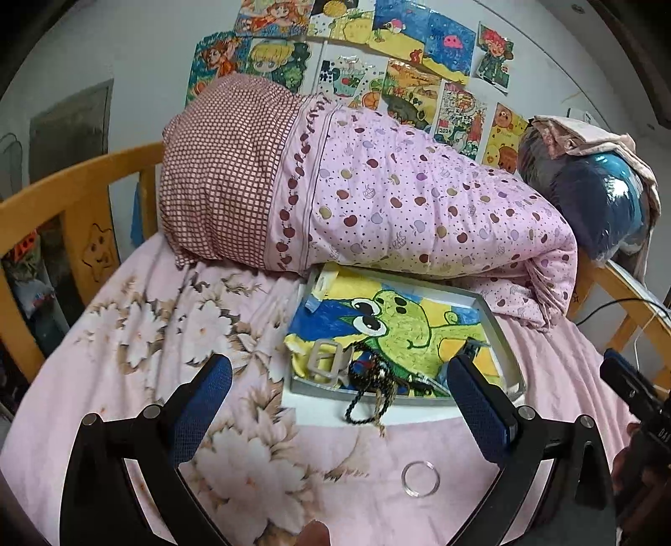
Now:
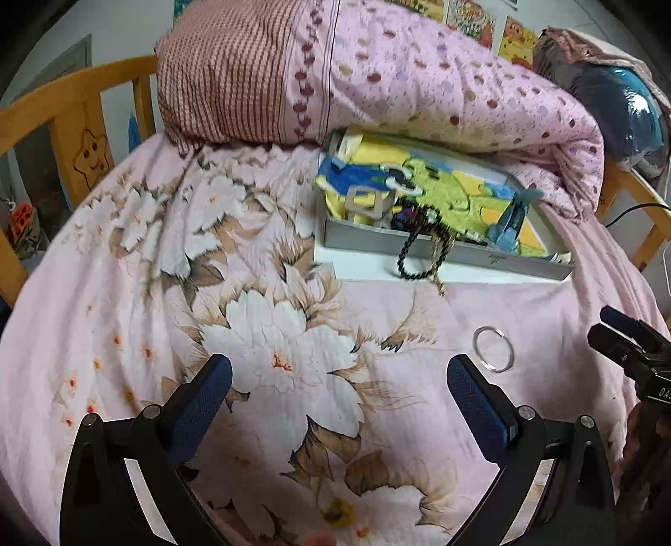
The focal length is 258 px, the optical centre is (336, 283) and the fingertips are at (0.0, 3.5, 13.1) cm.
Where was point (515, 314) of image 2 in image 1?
[450, 447]
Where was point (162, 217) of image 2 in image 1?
[161, 345]
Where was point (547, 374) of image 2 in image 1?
[472, 496]
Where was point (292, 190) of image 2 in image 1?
[268, 337]
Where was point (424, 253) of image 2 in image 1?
[372, 400]
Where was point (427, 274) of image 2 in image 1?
[371, 420]
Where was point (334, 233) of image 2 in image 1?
[298, 386]
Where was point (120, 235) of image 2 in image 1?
[125, 351]
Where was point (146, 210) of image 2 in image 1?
[146, 326]
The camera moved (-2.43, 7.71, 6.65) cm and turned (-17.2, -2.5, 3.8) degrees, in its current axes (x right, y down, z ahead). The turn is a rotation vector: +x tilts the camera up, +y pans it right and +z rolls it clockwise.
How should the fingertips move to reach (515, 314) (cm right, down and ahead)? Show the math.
Match in image 1: (450, 447)
Lens distortion: too large to triangulate
Depth by eye ~ 21.6 cm
Right of the camera ~ 18.2 cm
Down from the camera ~ 3.2 cm
Offset = (right, down, depth) - fingertips = (18.2, 3.2, 21.6) - (0.0, 3.5, 13.1) = (18.2, -0.3, 8.5) cm
If I closed now, would that point be between the fingertips? no
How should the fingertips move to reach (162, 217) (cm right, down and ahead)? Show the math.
Match in image 1: (161, 345)
Lens distortion: too large to triangulate
Depth by eye ~ 21.5 cm
Right of the camera ~ -17.9 cm
Down from the camera ~ -6.8 cm
Offset = (right, down, depth) - fingertips = (-17.9, -6.8, 21.5) - (0.0, 3.5, 13.1) = (-17.9, -10.3, 8.4) cm
If I closed now, would that point be between the fingertips? no
